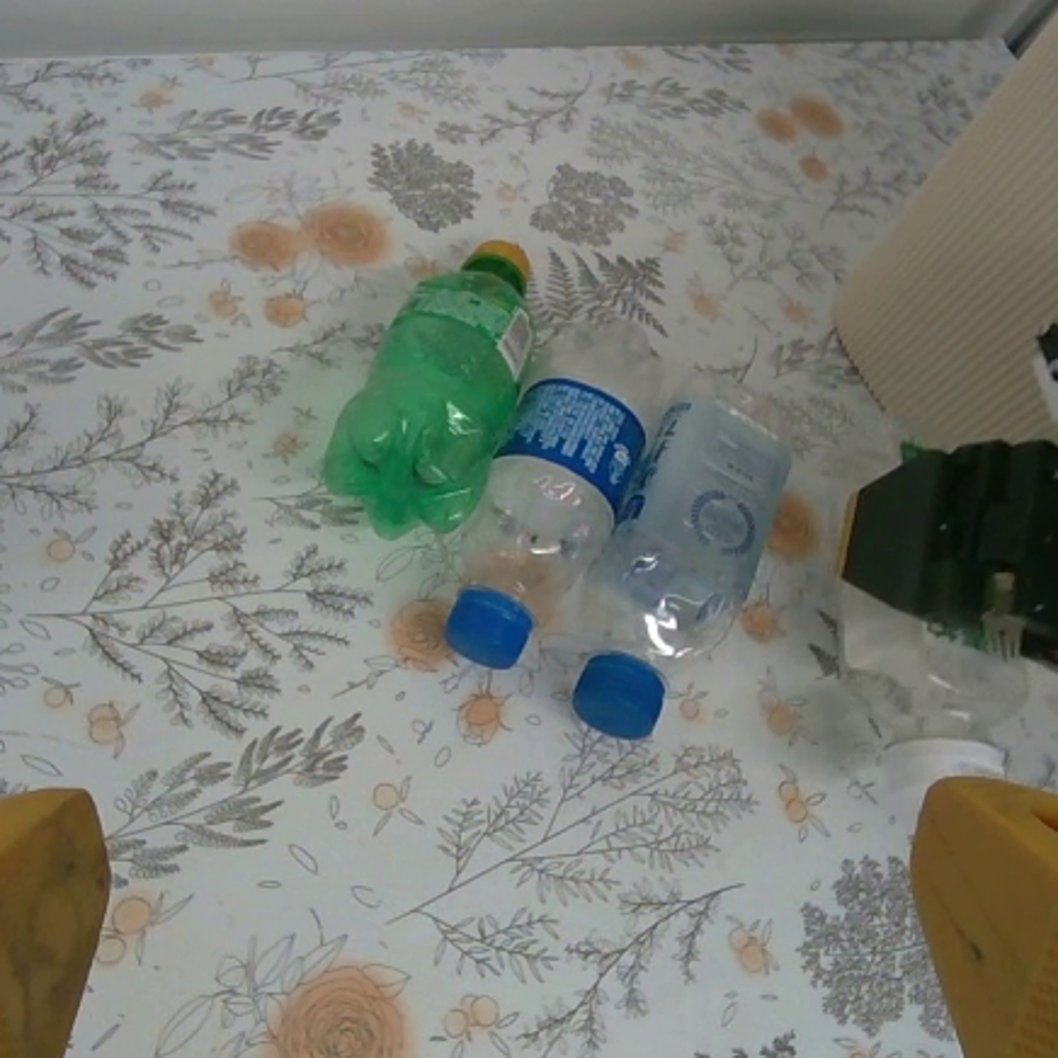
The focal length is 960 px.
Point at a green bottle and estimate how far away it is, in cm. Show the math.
Position in the image: (435, 391)
Endpoints: (374, 358), (512, 418)
Size in pixels = sqrt((512 - 374)^2 + (418 - 358)^2) = 150 px
Physical size ≈ 5.9 cm
Depth = focal length * physical size / size in pixels = 960 * 5.9 / 150 = 37.8 cm
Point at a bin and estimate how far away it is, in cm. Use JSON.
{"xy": [1047, 209], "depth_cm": 40.6}
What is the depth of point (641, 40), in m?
0.682
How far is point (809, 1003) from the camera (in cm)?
35.2
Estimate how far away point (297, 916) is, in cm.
31.5
